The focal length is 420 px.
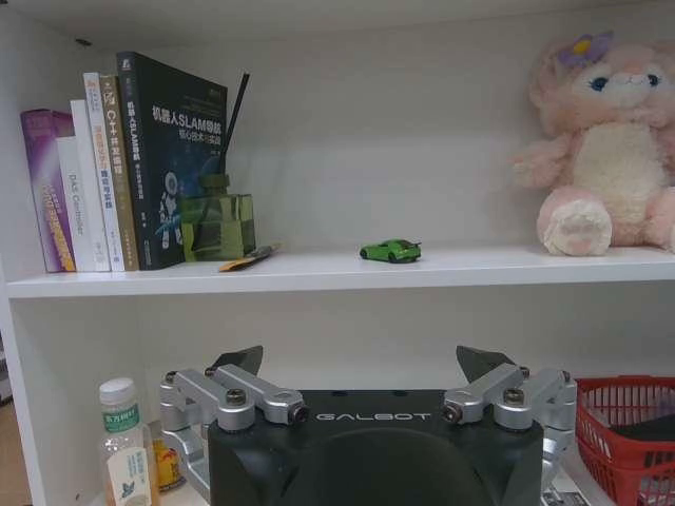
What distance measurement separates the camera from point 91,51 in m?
0.63

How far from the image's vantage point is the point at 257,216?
0.68 m

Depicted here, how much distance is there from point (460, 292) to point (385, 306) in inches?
4.81

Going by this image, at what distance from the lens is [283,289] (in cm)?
44.5

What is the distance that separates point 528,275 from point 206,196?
41.0cm

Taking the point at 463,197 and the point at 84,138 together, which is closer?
the point at 84,138

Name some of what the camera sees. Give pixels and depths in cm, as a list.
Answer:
- tiny green toy car (391, 250): 47.0 cm

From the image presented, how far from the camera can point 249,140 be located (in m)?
0.66

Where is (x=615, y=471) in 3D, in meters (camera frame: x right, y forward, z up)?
(0.352, 0.519, -0.270)

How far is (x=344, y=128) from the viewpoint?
0.64 meters

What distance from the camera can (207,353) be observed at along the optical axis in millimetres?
732

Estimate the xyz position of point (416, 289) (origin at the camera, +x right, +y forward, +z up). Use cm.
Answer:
(12.6, 67.0, -4.9)

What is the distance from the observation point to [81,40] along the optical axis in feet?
1.99

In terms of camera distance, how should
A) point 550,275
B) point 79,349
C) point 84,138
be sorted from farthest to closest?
point 79,349 > point 84,138 > point 550,275

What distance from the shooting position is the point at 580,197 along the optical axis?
447 mm

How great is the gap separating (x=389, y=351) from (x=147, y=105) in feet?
1.65

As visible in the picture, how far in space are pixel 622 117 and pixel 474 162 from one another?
0.19 m

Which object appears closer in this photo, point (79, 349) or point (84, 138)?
point (84, 138)
